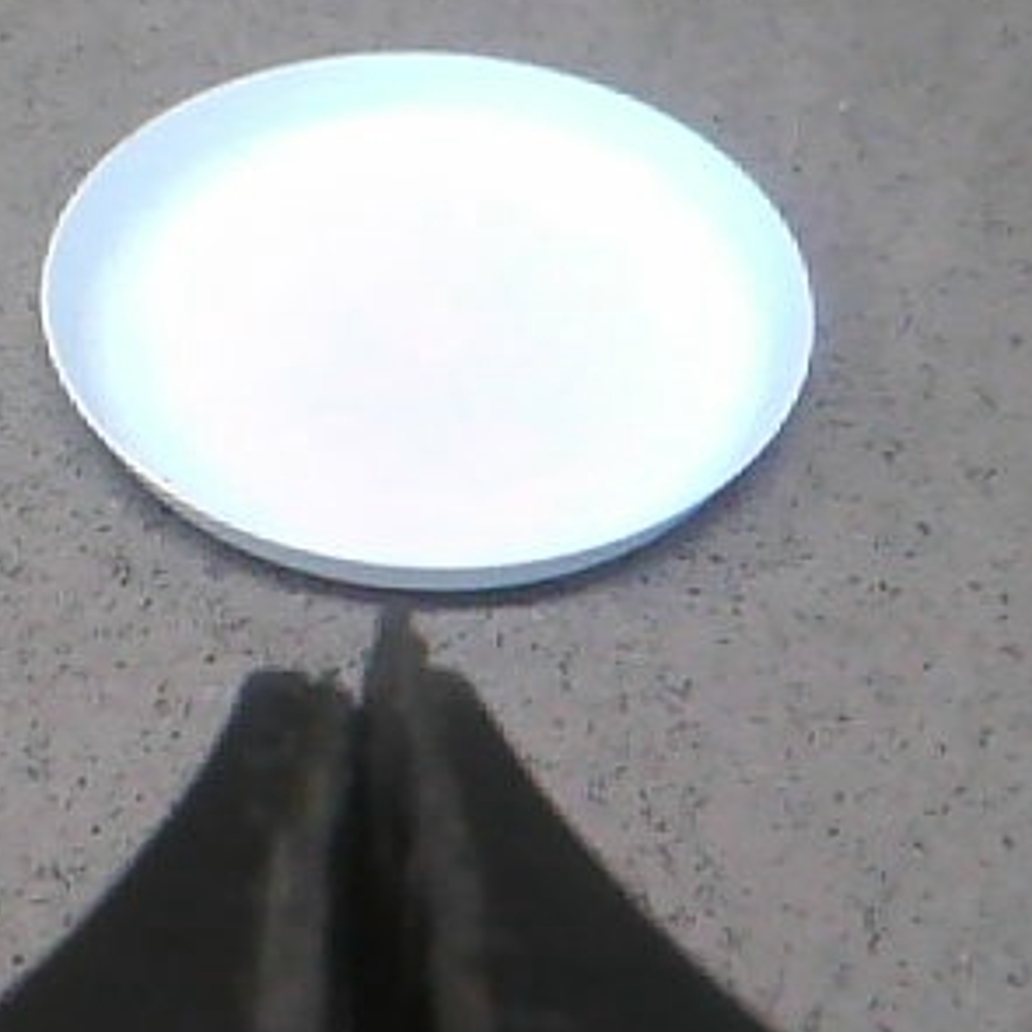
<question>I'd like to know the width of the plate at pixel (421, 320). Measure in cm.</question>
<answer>18.3cm</answer>
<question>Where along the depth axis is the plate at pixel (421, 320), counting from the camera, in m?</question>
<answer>0.433m</answer>
